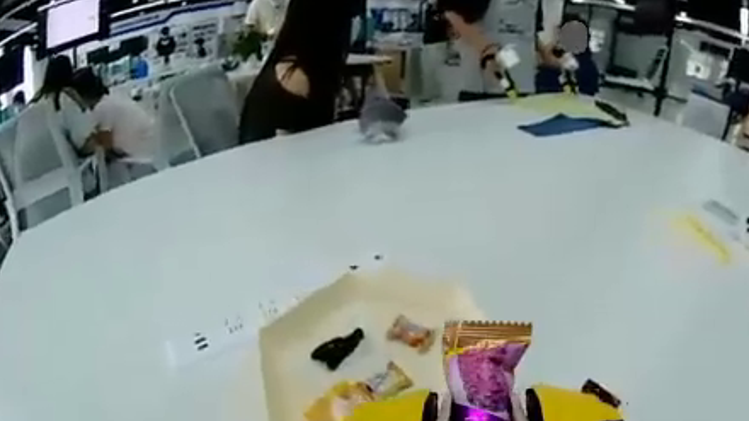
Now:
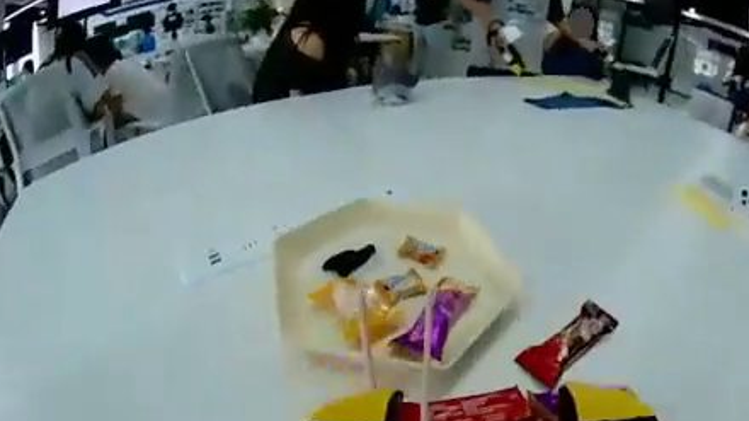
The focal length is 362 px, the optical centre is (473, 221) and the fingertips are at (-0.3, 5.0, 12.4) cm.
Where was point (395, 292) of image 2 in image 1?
[379, 393]
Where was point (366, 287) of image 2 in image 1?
[351, 389]
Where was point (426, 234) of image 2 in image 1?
[417, 311]
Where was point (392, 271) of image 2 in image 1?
[378, 364]
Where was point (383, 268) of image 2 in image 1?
[372, 356]
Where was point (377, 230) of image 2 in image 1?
[365, 310]
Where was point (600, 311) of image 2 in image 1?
[601, 390]
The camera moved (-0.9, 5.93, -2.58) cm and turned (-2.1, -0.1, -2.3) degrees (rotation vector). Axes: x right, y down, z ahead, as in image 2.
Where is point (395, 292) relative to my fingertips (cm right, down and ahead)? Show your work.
Match in image 1: (379, 393)
Lens distortion: too large to triangulate
Depth: about 28.8 cm
Right of the camera: about -6.4 cm
Down from the camera: about 5.8 cm
From the fingertips = (right, down, depth) - fingertips = (-6.4, 5.8, 28.8) - (-0.3, 5.0, 12.4) = (-6.1, 0.8, 16.4) cm
Between the fingers? no
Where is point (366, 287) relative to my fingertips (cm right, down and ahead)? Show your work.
Match in image 1: (351, 389)
Lens distortion: too large to triangulate
Depth: about 28.9 cm
Right of the camera: about -8.9 cm
Down from the camera: about 5.4 cm
From the fingertips = (right, down, depth) - fingertips = (-8.9, 5.4, 28.9) - (-0.3, 5.0, 12.4) = (-8.6, 0.4, 16.5) cm
Between the fingers? no
